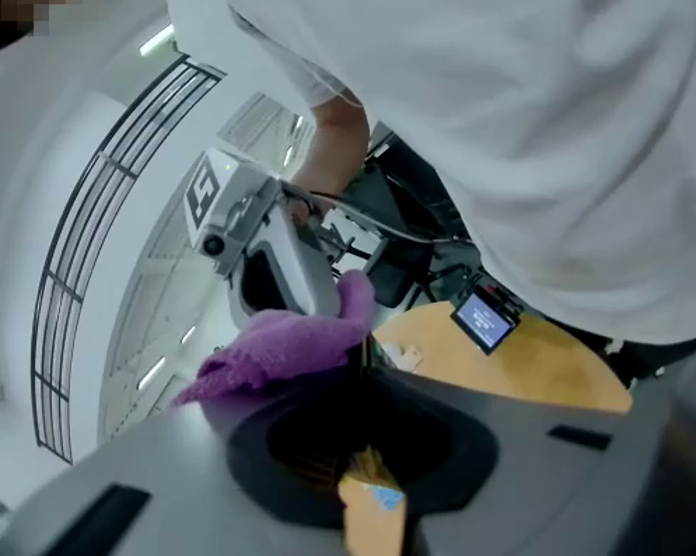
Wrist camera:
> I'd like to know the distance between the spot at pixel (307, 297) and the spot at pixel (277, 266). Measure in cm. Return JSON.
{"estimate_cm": 3.2}
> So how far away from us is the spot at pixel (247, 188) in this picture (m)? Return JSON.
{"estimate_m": 0.146}
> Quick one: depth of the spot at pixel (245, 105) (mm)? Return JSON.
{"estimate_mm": 1848}
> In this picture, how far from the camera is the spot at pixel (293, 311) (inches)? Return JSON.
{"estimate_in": 4.5}
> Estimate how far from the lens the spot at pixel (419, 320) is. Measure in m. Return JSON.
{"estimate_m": 0.613}
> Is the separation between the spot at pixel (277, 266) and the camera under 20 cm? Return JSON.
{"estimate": true}
